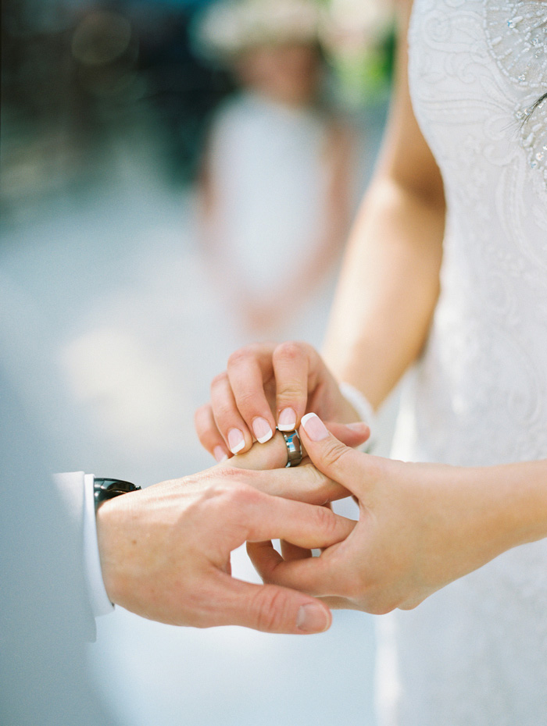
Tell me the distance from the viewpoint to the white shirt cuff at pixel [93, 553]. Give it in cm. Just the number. 46.5
